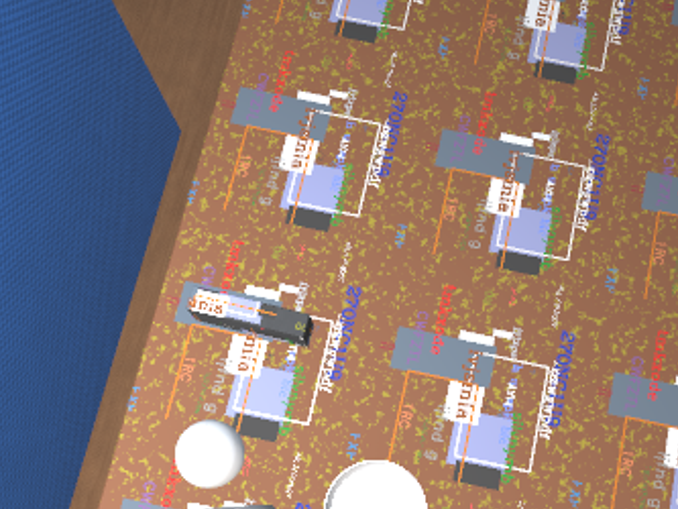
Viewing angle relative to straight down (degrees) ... 19
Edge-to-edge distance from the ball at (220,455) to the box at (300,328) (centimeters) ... 9.9
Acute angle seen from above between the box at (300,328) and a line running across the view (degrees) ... 15
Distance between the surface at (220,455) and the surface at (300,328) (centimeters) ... 14.5
